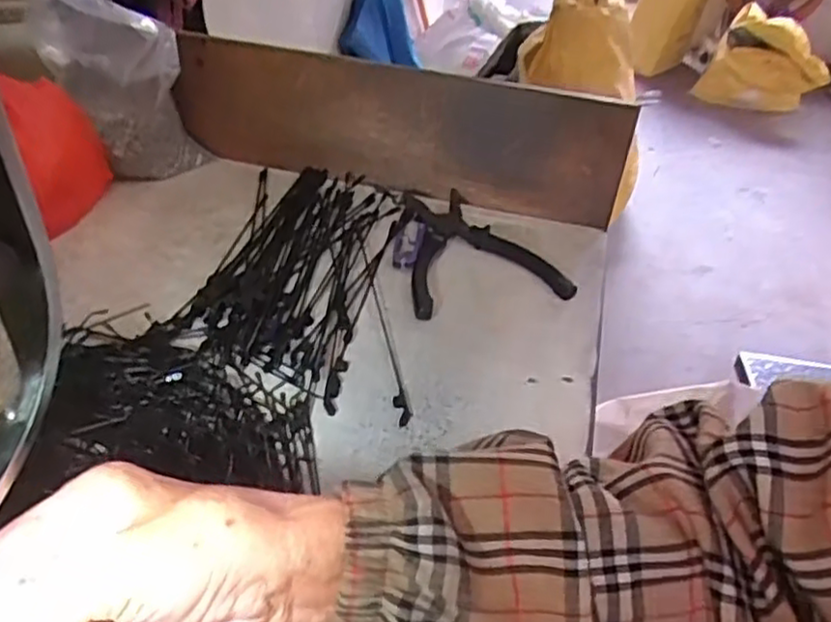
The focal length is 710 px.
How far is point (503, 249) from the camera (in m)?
0.56
